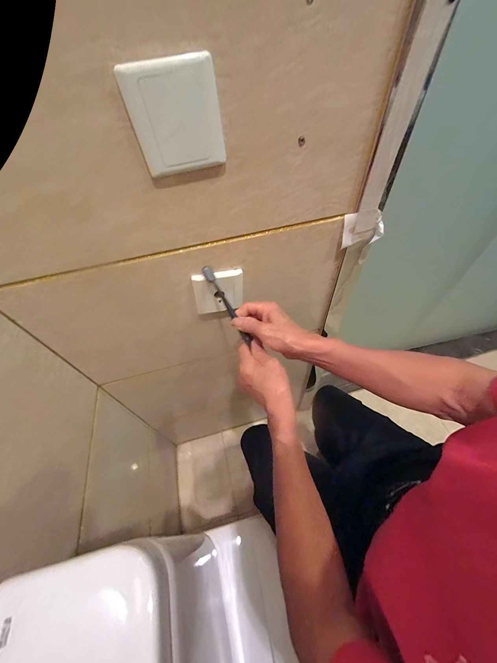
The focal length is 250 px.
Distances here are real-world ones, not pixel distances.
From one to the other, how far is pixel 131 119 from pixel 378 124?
0.271m

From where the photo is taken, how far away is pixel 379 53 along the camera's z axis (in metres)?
0.241

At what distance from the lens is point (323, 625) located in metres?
0.210

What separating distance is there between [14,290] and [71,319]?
0.256ft

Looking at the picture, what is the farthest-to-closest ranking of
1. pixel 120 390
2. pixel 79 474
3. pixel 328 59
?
pixel 120 390, pixel 79 474, pixel 328 59

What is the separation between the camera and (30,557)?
303mm

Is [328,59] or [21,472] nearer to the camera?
[328,59]

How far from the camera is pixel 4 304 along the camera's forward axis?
0.333m

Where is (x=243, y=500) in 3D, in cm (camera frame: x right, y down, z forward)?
(-1.8, 57.9, 84.6)

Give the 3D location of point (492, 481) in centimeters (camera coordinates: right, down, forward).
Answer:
(21.1, 12.9, 21.2)

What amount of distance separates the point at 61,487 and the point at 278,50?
614 mm

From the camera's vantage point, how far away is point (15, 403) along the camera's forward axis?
0.341 metres

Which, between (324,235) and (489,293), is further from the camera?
(489,293)

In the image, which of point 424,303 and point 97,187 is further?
point 424,303

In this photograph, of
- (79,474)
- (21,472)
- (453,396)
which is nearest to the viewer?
(453,396)

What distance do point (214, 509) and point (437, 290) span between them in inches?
47.57

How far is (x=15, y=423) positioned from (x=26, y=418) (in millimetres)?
20

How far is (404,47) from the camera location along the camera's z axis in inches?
9.47

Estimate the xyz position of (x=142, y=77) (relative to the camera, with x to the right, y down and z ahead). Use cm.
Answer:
(-8.8, -21.1, 20.5)

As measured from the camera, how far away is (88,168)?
0.251 metres

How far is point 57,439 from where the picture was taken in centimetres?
40.0

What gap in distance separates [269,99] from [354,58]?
8.8 cm

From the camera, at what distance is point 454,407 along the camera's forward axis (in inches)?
11.79
